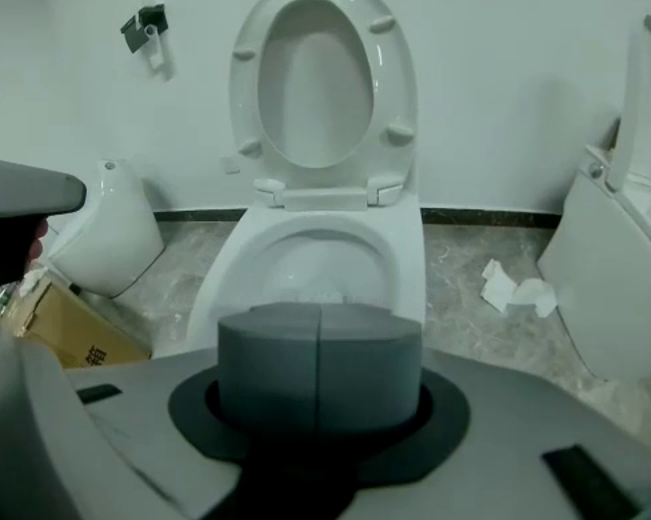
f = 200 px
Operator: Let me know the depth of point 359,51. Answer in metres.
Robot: Somewhere near 0.224 metres.
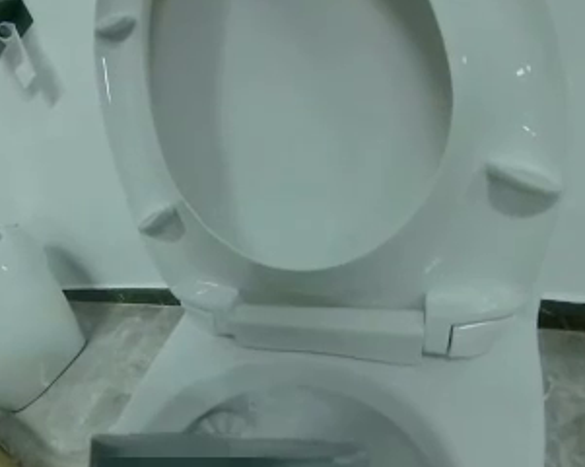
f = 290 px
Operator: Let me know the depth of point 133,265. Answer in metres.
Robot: Somewhere near 0.939 metres.
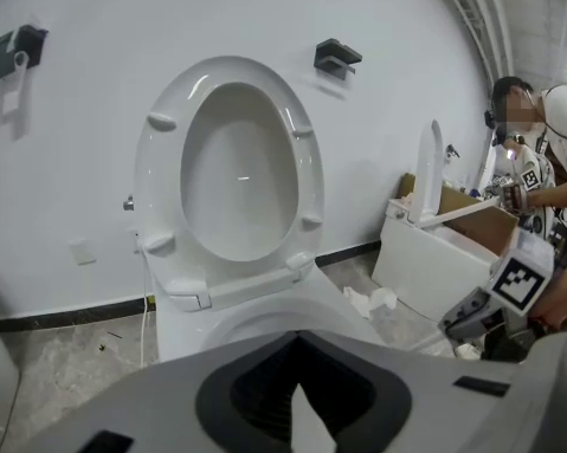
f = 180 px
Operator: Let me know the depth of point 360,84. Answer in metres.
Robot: Somewhere near 0.672 metres.
